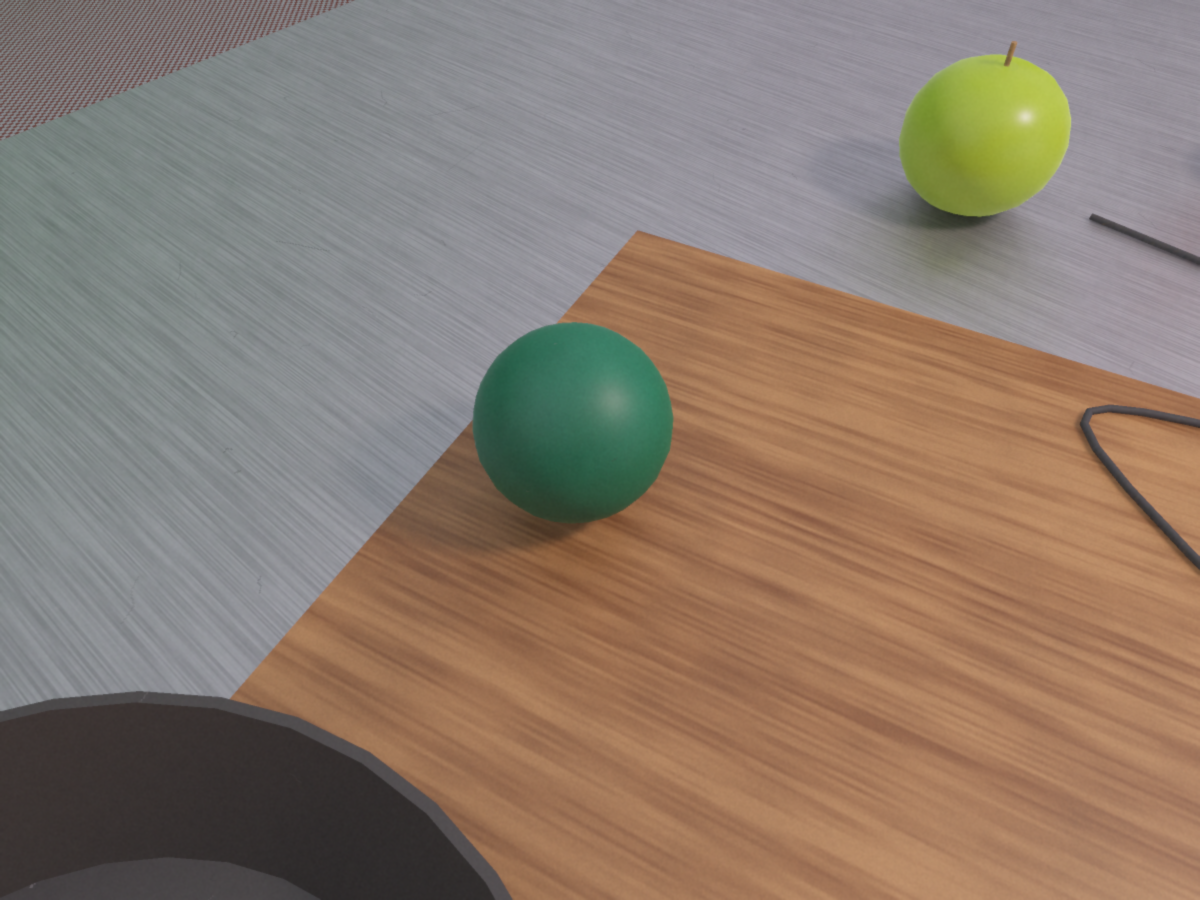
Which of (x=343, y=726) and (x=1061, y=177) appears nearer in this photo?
(x=343, y=726)

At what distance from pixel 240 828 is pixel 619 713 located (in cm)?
10.6

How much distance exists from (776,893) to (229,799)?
142 mm

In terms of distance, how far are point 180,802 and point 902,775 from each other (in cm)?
19.4

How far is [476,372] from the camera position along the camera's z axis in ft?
1.164

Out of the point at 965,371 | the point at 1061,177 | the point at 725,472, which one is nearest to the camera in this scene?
the point at 725,472

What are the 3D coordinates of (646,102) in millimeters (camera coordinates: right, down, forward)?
(27, -203, 504)

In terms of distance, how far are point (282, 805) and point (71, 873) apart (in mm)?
63

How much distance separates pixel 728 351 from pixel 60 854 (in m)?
0.278

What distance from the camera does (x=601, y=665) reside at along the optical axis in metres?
0.267

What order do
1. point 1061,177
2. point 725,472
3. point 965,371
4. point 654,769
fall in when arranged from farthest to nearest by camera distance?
point 1061,177
point 965,371
point 725,472
point 654,769

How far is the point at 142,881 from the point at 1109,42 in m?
0.662

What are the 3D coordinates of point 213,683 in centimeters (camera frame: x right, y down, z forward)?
(-11.8, 7.2, 26.5)

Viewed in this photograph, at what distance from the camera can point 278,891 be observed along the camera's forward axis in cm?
22.2

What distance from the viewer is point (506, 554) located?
0.295 metres

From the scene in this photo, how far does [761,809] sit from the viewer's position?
23.8 centimetres

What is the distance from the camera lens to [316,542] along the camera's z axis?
0.299 m

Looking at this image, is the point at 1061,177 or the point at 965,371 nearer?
the point at 965,371

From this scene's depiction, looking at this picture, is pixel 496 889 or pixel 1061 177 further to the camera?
pixel 1061 177

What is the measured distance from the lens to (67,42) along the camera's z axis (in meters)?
2.179

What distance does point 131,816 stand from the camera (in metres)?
0.223

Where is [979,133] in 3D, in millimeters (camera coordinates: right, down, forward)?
(165, -138, 376)

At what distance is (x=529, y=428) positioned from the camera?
25.8 cm
